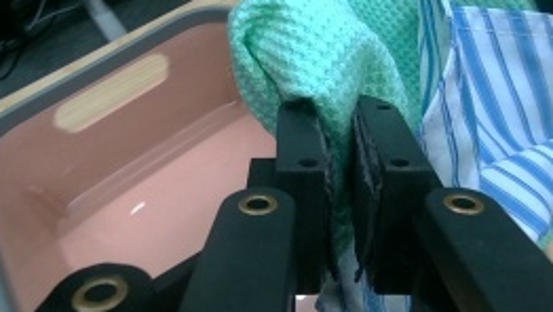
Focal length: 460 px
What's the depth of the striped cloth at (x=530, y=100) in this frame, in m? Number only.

0.128

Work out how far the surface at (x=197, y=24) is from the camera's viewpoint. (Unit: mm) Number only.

321

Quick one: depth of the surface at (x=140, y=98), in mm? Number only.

328

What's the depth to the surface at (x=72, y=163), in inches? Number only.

12.7

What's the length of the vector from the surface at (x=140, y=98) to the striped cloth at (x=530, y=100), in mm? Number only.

263

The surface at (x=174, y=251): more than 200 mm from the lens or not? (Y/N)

Y

